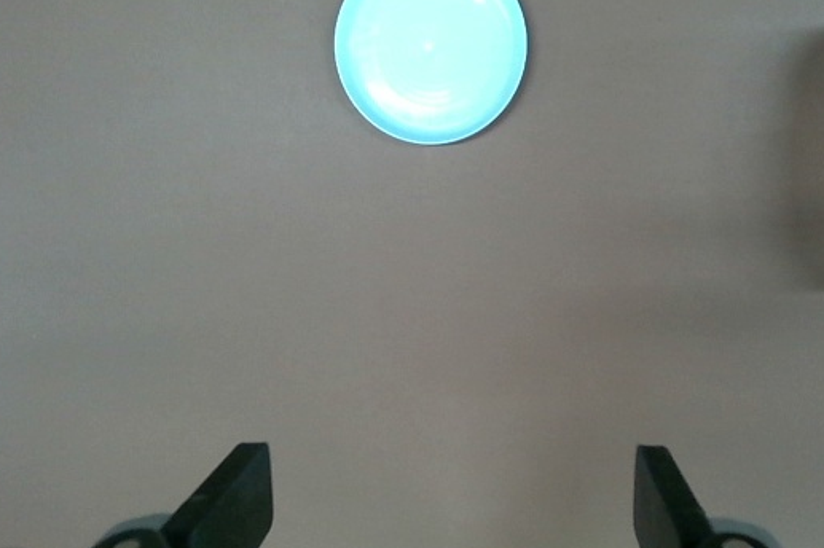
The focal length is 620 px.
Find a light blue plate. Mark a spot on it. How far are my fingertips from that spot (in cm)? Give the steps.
Where the fingertips would meet: pixel (452, 480), depth ~ 16.4 cm
Light blue plate: pixel (431, 37), depth ~ 59.7 cm
Ahead = object depth - fingertip depth = 59.7 - 16.4 = 43.3 cm
Right of the fingertips ~ -4.8 cm
Down from the fingertips ~ -26.5 cm
Total distance = sqrt(ahead**2 + right**2 + down**2) = sqrt(43.3**2 + (-4.8)**2 + (-26.5)**2) = 51.0 cm
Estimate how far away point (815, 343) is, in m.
0.63
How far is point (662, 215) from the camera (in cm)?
61.8
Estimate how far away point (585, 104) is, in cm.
60.5
